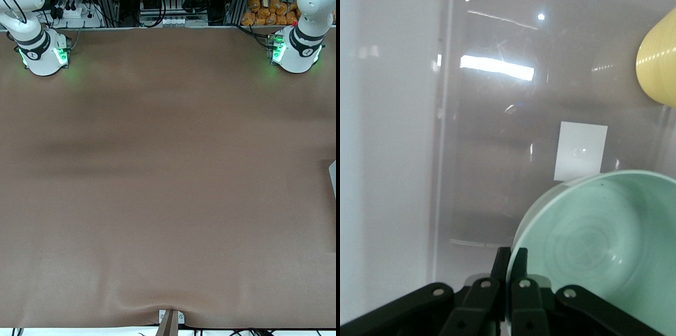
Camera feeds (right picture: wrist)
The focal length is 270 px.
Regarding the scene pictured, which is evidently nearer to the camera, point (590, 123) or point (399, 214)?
point (590, 123)

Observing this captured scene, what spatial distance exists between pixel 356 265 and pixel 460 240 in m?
0.092

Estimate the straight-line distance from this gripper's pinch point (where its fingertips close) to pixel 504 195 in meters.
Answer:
0.068

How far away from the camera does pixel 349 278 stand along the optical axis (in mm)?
240

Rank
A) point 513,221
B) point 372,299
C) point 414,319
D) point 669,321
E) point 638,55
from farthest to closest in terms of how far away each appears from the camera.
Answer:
point 372,299 → point 513,221 → point 638,55 → point 669,321 → point 414,319

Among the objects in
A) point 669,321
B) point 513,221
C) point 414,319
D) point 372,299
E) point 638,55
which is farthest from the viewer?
point 372,299

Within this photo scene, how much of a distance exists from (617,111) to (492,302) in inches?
6.18

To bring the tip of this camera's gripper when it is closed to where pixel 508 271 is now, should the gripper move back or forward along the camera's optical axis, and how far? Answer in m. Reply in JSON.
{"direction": "back", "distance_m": 0.030}

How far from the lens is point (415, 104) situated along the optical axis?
0.659 feet

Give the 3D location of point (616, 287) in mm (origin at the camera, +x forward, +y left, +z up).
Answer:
(183, -76, -84)

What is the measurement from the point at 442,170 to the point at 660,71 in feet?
0.526

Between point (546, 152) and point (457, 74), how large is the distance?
0.282 feet

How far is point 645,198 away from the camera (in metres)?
0.164

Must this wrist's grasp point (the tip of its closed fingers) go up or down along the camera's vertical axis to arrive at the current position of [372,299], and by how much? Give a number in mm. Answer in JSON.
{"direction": "down", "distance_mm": 51}

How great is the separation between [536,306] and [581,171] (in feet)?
0.427

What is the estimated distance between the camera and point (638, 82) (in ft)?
0.620

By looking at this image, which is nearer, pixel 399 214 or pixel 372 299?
pixel 399 214

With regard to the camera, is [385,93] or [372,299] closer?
[385,93]

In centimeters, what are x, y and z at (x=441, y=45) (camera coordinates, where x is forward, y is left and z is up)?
(19.0, 4.5, 8.4)

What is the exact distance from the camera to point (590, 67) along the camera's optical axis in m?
0.189

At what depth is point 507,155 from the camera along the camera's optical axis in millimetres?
208

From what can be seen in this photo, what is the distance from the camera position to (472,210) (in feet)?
0.722

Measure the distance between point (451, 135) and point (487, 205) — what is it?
0.201 feet

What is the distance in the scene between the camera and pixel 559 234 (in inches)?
7.15

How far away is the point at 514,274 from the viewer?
0.426 ft

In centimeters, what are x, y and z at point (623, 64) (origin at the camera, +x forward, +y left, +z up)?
(18.7, -8.2, 7.4)

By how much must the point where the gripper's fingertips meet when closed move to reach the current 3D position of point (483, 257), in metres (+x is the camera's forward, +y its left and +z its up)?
(0.066, 0.023, -0.011)
